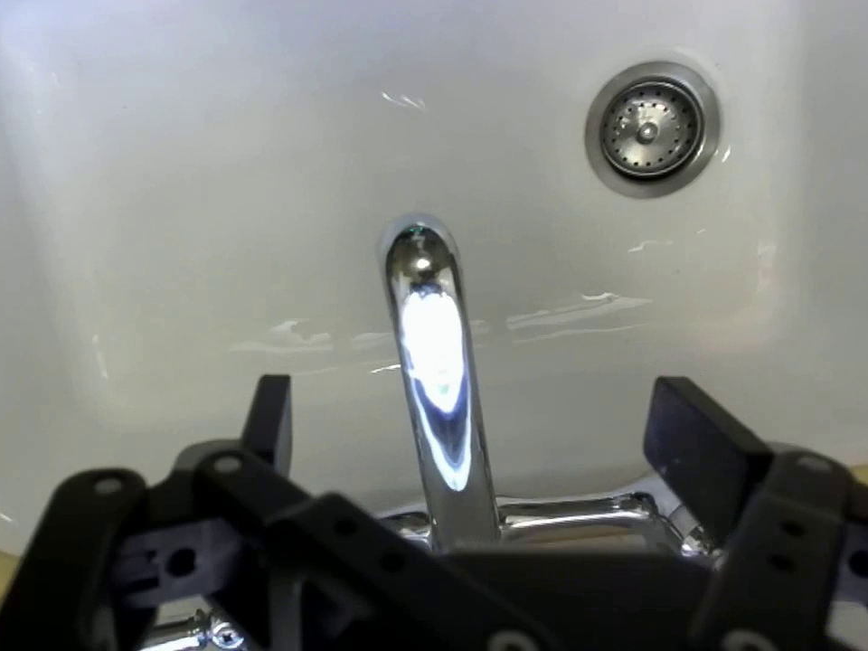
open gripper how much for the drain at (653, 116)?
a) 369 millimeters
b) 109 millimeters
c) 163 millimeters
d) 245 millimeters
b
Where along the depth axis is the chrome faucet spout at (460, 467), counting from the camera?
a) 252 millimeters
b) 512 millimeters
a
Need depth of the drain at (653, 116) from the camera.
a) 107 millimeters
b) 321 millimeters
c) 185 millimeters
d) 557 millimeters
d
